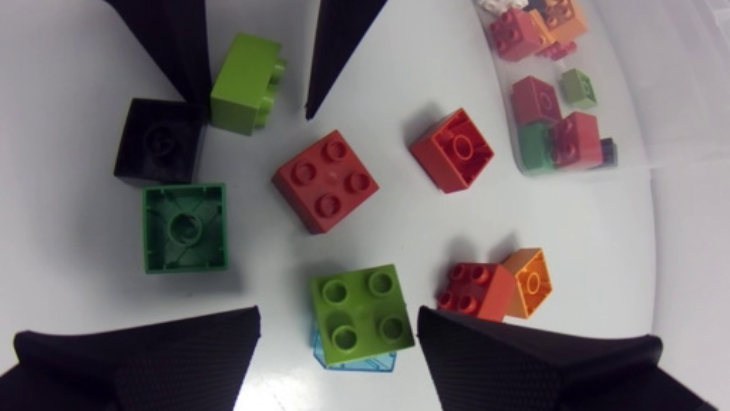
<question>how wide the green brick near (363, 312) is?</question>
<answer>0.031 metres wide.</answer>
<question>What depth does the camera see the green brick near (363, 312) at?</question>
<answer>Estimated at 0.109 metres.</answer>
